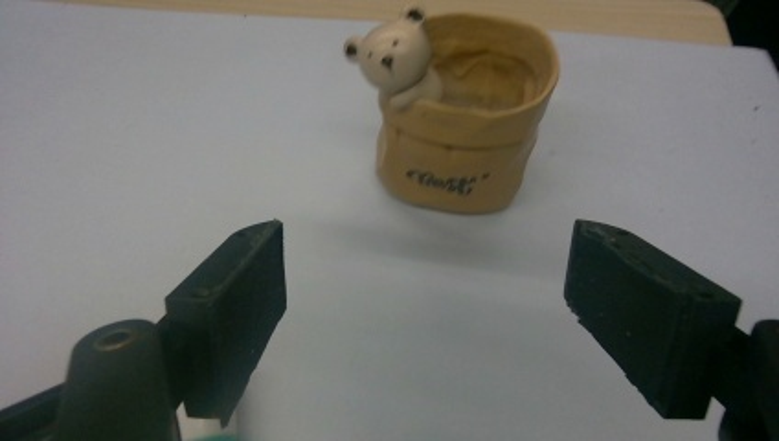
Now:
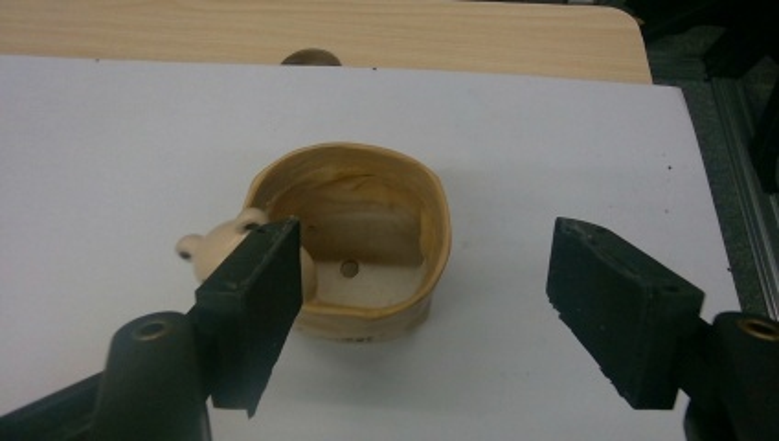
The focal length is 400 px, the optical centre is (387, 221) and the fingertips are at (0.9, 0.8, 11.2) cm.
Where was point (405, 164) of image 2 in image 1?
[519, 30]
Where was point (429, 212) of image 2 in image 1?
[535, 79]
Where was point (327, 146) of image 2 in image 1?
[455, 14]
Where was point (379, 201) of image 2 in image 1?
[481, 95]
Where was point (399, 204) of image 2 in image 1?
[499, 99]
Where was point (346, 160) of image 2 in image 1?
[467, 32]
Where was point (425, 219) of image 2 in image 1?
[529, 89]
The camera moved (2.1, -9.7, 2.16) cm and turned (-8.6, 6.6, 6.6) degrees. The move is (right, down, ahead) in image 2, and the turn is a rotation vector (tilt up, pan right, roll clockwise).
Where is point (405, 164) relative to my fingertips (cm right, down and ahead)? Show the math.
Match in image 1: (519, 30)
Lens distortion: small
Without the rotation = (519, 30) rotated by (8.6, -6.6, -6.6) degrees = (452, -56)
Parallax in y = -56 − 164 = -220 px
Pixels from centre = -56 − 221 = -277 px
Depth = (focal length × move down − pixels from centre × move ahead) / parallax = (400 × (-9.7) − (-277) × 2.16) / (-220) = (-3880 − (-598.32)) / (-220) = -3281.68 / (-220) = 14.9 cm
Right of the camera = (x − centre x) × depth / focal length = (405 − 387) × 14.9 / 400 = 0.7 cm
Down from the camera = (y − centre y) × depth / focal length = (164 − 221) × 14.9 / 400 = -2.1 cm
From the fingertips = (right, down, depth) − fingertips = (0.7, -2.1, 14.9) − (0.9, 0.8, 11.2) = (-0.2, -2.9, 3.7) cm
Between the fingers? no
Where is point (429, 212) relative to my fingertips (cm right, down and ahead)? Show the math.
Match in image 1: (535, 79)
Lens distortion: small
Without the rotation = (535, 79) rotated by (8.6, -6.6, -6.6) degrees = (472, -1)
Parallax in y = -1 − 212 = -213 px
Pixels from centre = -1 − 221 = -222 px
Depth = (focal length × move down − pixels from centre × move ahead) / parallax = (400 × (-9.7) − (-222) × 2.16) / (-213) = (-3880 − (-479.52)) / (-213) = -3400.48 / (-213) = 16.0 cm
Right of the camera = (x − centre x) × depth / focal length = (429 − 387) × 16.0 / 400 = 1.7 cm
Down from the camera = (y − centre y) × depth / focal length = (212 − 221) × 16.0 / 400 = -0.4 cm
From the fingertips = (right, down, depth) − fingertips = (1.7, -0.4, 16.0) − (0.9, 0.8, 11.2) = (0.8, -1.2, 4.8) cm
Between the fingers? no
